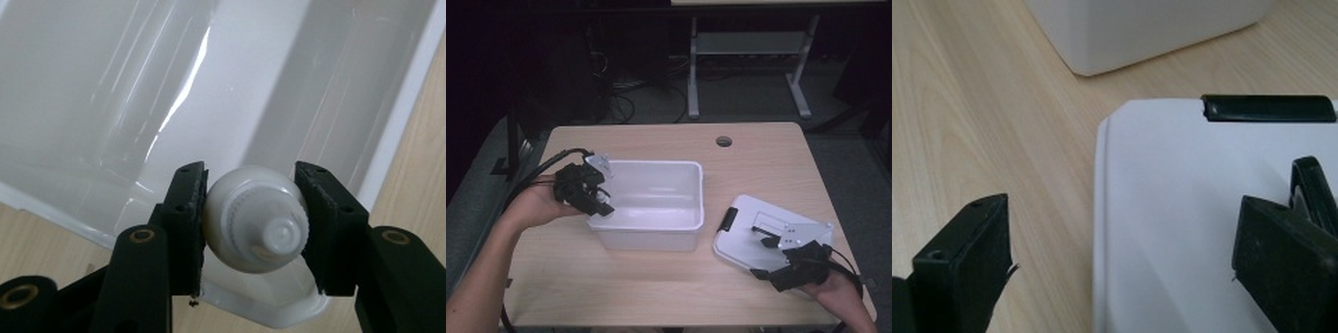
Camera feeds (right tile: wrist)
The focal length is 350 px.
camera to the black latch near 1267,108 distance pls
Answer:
17.9 cm.
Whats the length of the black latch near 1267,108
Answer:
6.8 cm.
